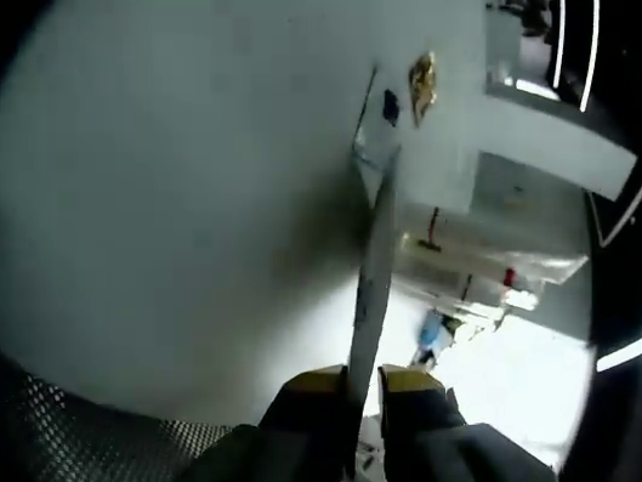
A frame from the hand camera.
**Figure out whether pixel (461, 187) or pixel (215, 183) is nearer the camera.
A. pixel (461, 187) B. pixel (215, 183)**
B. pixel (215, 183)

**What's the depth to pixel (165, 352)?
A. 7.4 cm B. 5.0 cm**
A. 7.4 cm

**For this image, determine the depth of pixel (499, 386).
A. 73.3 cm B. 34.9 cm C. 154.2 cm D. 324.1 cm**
C. 154.2 cm

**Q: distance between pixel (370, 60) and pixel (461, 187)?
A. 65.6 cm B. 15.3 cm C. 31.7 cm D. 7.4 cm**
A. 65.6 cm

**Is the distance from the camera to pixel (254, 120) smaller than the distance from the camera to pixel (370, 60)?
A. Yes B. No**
A. Yes

